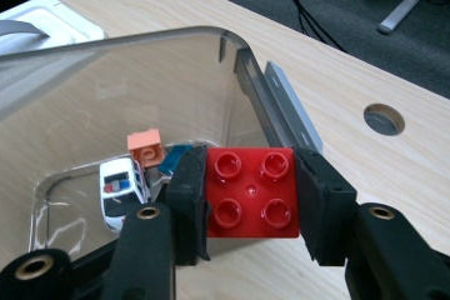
What's the grasp width for the orange brick near <146, 146>? about 1.2 inches
How far are the red four-stud brick near <251, 190> and the car near <121, 190> from each other? about 6.6 inches
Could you check which is nearer to the camera, the orange brick near <146, 146> or the red four-stud brick near <251, 190>? the red four-stud brick
